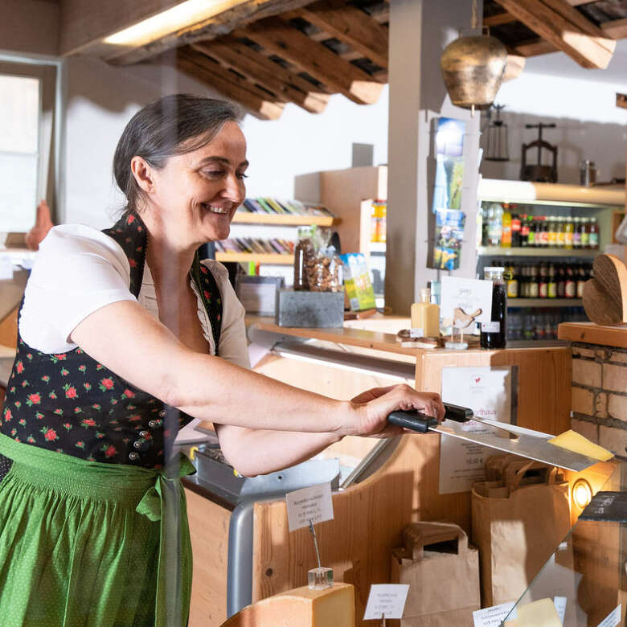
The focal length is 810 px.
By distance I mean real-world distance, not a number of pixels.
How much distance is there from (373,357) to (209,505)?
608 mm

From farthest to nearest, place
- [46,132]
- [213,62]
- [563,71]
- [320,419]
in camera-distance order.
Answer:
[563,71], [213,62], [320,419], [46,132]

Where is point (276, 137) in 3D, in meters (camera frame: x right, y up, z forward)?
(-0.28, 1.34, 6.18)

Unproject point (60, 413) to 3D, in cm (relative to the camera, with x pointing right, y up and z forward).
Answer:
(-30, -12, 96)

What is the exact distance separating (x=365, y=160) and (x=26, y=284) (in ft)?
18.8

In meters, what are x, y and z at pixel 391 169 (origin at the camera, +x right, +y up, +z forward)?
(0.34, 0.63, 3.53)

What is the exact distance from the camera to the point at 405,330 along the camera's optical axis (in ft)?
6.57

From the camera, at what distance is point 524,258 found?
5680mm

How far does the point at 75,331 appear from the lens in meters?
0.84

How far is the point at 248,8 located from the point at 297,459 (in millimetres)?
1817

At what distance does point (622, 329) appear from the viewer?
181 cm

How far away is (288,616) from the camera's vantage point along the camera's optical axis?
1.13 m

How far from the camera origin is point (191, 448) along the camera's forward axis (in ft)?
6.78

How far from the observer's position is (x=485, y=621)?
63.1 inches

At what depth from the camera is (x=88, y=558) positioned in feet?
3.13

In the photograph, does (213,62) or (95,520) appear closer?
(95,520)

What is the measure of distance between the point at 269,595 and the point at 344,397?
0.85 metres

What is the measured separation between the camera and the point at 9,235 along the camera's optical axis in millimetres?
681

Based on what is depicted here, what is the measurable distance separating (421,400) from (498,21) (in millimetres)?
3379

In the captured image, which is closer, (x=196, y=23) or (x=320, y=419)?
(x=320, y=419)

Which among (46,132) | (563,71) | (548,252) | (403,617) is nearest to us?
(46,132)

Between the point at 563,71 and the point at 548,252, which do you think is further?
the point at 563,71

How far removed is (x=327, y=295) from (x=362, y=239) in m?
3.31
